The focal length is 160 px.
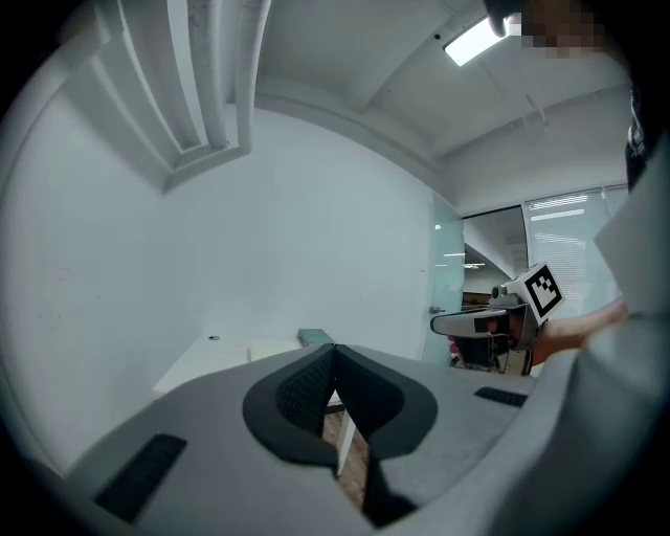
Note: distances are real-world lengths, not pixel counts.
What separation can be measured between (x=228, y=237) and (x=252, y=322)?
1.896 feet

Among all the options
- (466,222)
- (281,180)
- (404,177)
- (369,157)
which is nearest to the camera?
(281,180)

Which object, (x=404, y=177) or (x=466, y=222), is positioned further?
(x=466, y=222)

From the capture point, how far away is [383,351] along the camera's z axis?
1.36 meters

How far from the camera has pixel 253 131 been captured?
0.93 m

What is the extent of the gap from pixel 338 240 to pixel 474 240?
3.19 meters

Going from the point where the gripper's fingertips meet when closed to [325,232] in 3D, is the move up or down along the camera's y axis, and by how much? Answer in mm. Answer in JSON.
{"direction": "up", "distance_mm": 312}

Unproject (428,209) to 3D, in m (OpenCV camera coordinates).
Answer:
(1.136, -0.704, 1.702)

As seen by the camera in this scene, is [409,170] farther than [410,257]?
Yes

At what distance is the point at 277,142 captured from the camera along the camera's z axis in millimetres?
1008

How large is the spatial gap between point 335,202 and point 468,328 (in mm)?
1208

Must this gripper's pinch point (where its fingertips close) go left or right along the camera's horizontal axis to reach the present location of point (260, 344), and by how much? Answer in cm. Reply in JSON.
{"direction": "left", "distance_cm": 40.0}

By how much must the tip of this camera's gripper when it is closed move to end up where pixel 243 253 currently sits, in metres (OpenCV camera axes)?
(-0.596, -0.141, 0.819)

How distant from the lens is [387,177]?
56.82 inches

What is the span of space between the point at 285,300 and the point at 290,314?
103 mm

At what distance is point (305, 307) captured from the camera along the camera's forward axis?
1.08 meters

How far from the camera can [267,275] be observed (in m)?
0.99

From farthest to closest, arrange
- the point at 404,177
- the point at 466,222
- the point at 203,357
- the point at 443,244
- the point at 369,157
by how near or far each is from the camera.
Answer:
1. the point at 466,222
2. the point at 443,244
3. the point at 404,177
4. the point at 369,157
5. the point at 203,357

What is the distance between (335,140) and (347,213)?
2.362ft

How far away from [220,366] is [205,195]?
3.345ft

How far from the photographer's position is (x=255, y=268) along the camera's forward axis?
3.149 ft

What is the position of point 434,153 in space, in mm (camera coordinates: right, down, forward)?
(1644, -1890, 2019)

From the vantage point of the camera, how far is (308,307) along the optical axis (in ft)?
3.59

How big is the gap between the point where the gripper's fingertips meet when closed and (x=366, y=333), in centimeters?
131.3

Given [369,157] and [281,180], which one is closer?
[281,180]

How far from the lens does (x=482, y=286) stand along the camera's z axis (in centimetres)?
395.2

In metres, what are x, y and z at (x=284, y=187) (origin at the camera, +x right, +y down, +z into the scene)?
(-0.366, -0.572, 1.035)
